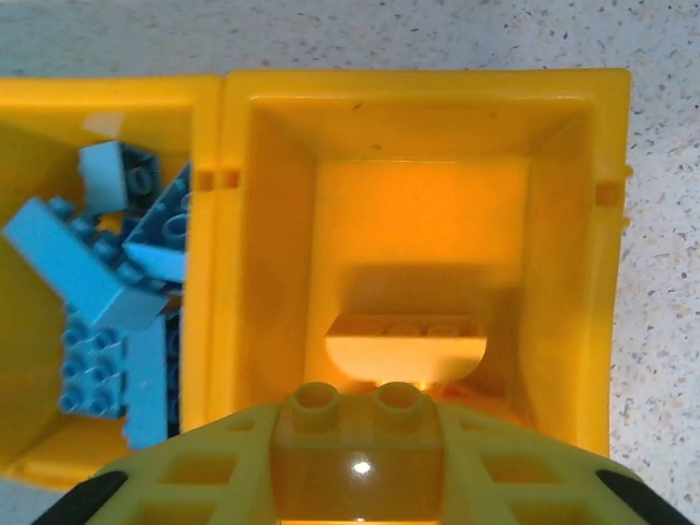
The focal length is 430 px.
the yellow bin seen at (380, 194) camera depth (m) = 0.204
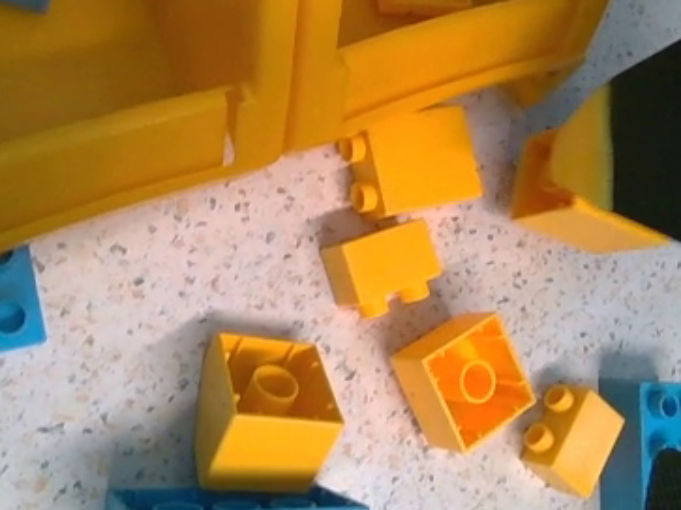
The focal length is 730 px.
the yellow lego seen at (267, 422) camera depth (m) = 0.185
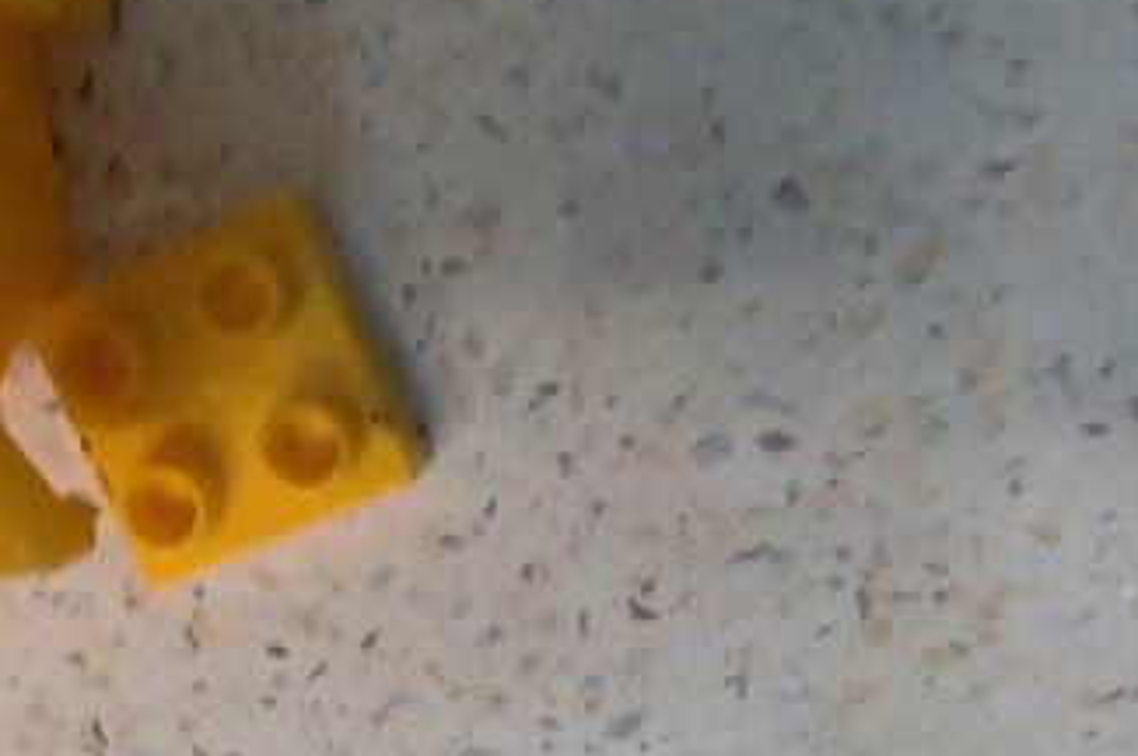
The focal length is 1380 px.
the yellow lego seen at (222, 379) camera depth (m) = 0.138
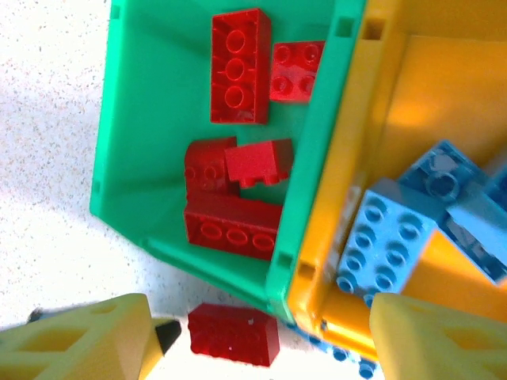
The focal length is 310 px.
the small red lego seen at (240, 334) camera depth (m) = 0.210
